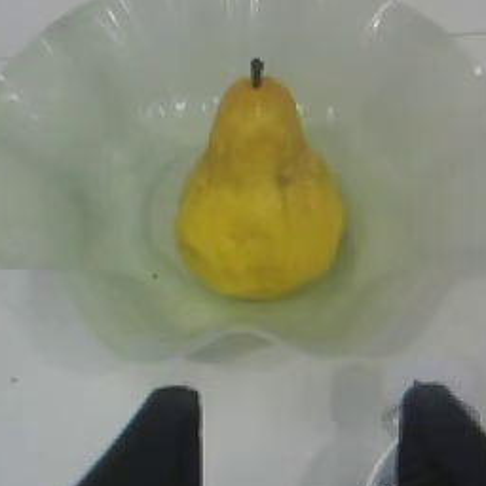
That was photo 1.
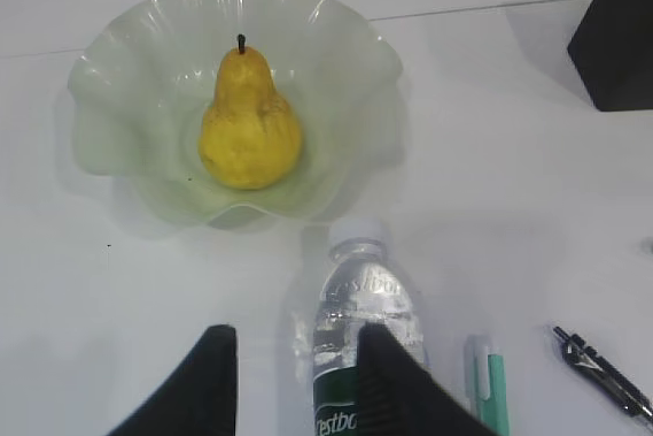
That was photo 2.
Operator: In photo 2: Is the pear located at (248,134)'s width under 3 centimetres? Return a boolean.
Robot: false
